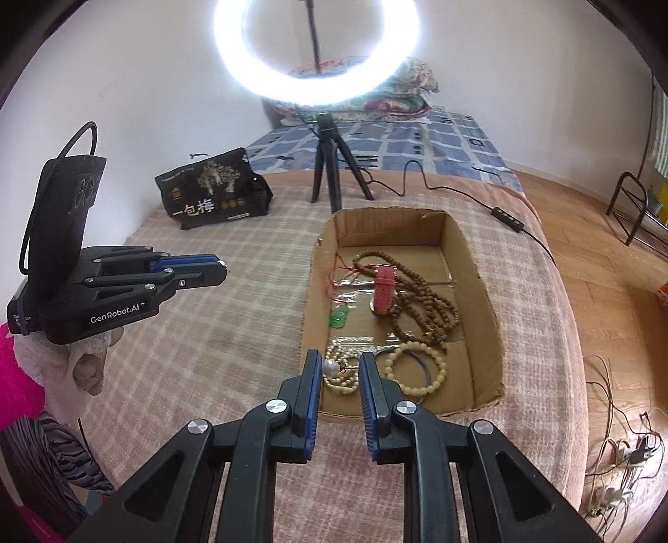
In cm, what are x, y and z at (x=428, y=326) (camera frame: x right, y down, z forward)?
(9.9, 3.9, 26.2)

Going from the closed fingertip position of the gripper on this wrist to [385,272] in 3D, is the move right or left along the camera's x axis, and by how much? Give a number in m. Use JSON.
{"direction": "right", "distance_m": 0.050}

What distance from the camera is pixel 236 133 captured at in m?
0.86

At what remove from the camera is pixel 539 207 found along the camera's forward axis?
3.161 ft

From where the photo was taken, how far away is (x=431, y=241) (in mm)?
352

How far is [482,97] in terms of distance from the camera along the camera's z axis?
99.4cm

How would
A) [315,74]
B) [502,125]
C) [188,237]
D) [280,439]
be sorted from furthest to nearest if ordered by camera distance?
[502,125], [188,237], [315,74], [280,439]

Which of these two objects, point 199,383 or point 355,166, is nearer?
point 199,383

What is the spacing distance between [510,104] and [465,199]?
129.9 cm

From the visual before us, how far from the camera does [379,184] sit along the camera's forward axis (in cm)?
50.4

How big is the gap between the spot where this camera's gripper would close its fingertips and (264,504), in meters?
0.09

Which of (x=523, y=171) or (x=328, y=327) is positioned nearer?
(x=328, y=327)

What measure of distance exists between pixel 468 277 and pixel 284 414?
253mm

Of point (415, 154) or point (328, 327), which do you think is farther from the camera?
point (415, 154)

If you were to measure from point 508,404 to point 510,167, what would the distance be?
1691 mm

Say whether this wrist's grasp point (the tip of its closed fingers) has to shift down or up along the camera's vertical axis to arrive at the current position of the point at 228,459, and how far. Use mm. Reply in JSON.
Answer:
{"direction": "down", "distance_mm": 18}

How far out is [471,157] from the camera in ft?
2.09

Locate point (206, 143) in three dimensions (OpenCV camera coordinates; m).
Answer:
(-0.469, -0.532, 0.734)

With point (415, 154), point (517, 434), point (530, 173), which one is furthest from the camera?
point (530, 173)

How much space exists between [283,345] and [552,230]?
48.89 inches

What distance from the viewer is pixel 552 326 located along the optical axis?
242 millimetres

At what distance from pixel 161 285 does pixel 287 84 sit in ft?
1.01

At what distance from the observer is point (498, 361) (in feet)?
0.60

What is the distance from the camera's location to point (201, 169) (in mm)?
401

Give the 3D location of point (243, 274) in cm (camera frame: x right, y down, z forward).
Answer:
(-14.1, -2.4, 37.3)

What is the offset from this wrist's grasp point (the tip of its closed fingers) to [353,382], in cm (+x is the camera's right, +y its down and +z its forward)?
(1.6, 5.3, 10.9)
